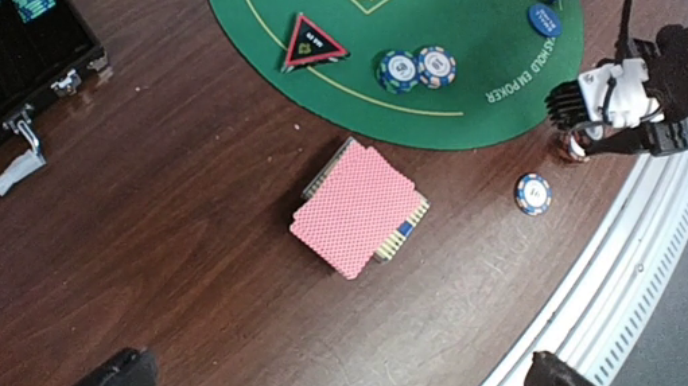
(1) if the hand moves 20 cm straight ahead, does it still fall short of the chip @ (533, 195)
Solution: yep
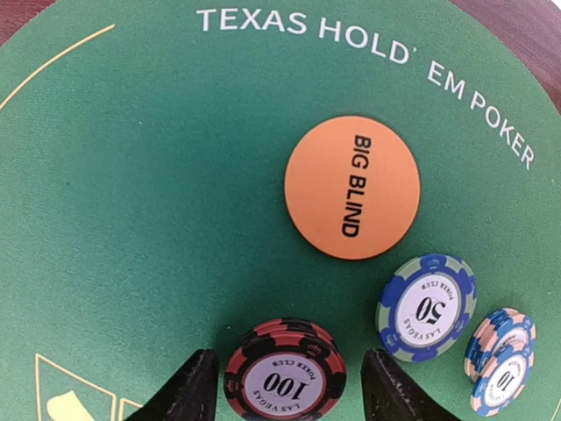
(2) if the hand moves 2 cm straight ahead, does it still fall short of the chip @ (429, 297)
Solution: nope
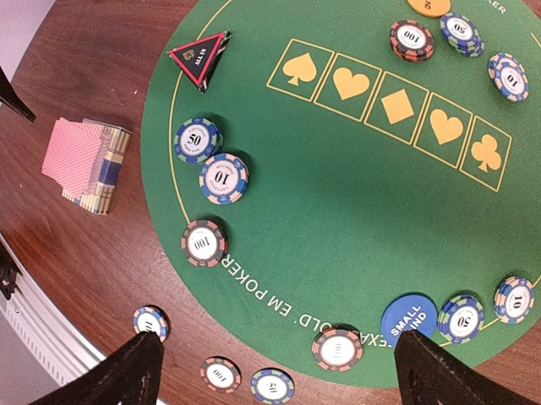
(3) if the hand moves 13 cm straight ahead, does it still fall short of the chip @ (221, 373)
Solution: nope
